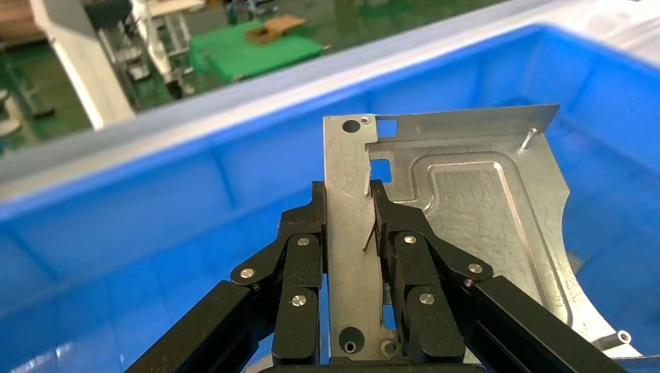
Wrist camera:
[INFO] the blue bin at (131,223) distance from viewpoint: 25.3 cm
